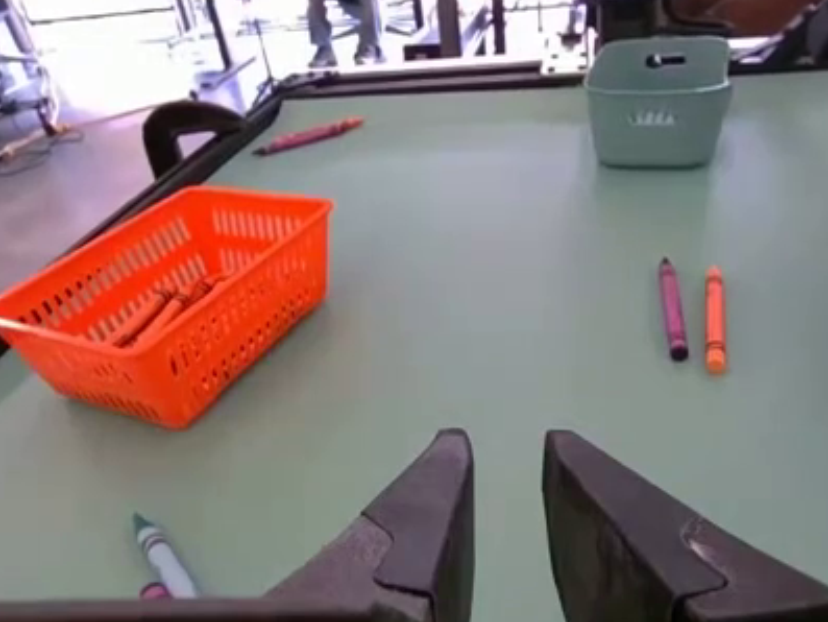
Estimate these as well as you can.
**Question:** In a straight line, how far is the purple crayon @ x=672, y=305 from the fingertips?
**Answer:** About 0.286m.

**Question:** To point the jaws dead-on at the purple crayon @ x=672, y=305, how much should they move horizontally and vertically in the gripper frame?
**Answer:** Right 0.113m, then down 0.050m.

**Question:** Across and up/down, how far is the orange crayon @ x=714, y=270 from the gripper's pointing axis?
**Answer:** Right 0.145m, then down 0.037m.

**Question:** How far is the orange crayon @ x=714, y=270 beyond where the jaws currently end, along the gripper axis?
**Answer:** About 0.287m.

